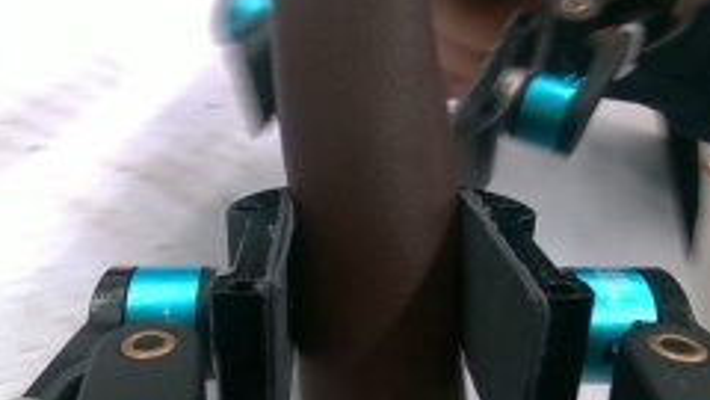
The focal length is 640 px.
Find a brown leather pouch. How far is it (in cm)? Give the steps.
Location: (362, 117)
Opposite edges: (297, 223), (454, 212)
Size in the image = √((454 − 297)² + (223 − 212)²) = 157 px
Physical size ≈ 2.4 cm
Distance from the camera = focal length × physical size / size in the image = 640 × 2.4 / 157 = 9.8 cm
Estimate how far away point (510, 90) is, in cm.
13.5
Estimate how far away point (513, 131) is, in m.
0.137
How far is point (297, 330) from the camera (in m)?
0.100
